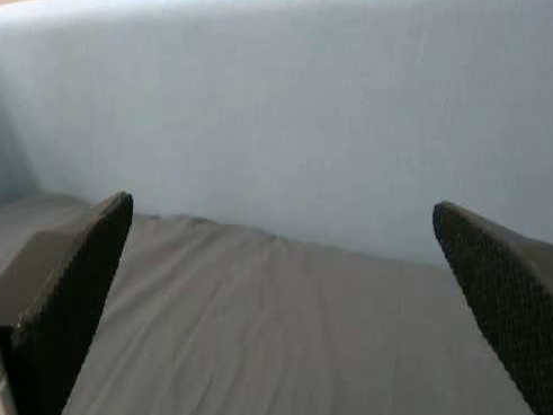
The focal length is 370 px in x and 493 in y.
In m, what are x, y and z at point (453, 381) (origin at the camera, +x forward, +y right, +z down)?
(0.440, 0.206, 0.154)

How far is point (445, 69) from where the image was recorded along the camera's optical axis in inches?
22.69

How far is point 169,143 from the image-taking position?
2.490 feet

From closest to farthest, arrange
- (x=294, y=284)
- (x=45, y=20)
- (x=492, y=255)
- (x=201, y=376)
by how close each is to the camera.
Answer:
(x=492, y=255) < (x=201, y=376) < (x=294, y=284) < (x=45, y=20)

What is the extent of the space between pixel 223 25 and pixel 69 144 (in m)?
0.473

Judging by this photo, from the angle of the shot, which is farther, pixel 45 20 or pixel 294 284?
pixel 45 20

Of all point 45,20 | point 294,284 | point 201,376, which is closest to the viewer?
point 201,376

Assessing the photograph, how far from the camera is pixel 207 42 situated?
670 mm

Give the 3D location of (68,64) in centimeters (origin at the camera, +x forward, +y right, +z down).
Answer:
(77.6, -46.9, -24.0)

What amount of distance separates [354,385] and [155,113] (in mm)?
555

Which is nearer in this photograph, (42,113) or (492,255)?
(492,255)

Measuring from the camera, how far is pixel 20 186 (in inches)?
37.01

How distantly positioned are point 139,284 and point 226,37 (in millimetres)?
364

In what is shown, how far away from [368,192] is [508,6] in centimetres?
28.3

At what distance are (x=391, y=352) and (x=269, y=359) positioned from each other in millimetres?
157

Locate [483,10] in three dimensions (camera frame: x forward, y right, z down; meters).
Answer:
(0.543, 0.297, -0.212)

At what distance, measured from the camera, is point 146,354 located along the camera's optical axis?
48.4 centimetres

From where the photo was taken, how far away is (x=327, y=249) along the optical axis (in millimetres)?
663

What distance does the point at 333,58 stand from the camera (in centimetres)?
61.8

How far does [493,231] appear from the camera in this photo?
0.106m

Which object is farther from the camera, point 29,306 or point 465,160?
point 465,160

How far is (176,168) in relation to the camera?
77.2 cm

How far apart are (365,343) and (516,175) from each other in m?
0.322
